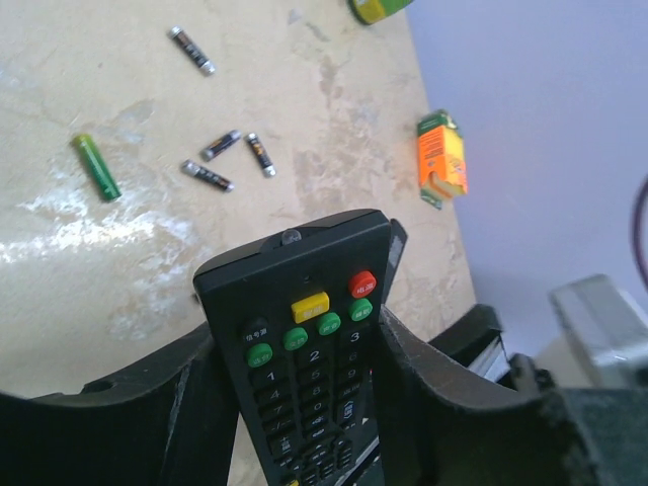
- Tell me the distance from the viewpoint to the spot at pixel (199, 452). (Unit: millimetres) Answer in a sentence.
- The depth of the spot at pixel (199, 452) is 85 mm.
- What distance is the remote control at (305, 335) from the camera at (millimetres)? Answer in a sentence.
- The distance from the camera to the remote control at (305, 335) is 106 mm.
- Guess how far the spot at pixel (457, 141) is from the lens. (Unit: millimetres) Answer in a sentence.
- The estimated depth of the spot at pixel (457, 141) from the camera is 633 mm.
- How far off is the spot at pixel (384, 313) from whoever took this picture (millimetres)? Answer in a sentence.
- The estimated depth of the spot at pixel (384, 313) from the camera is 128 mm.
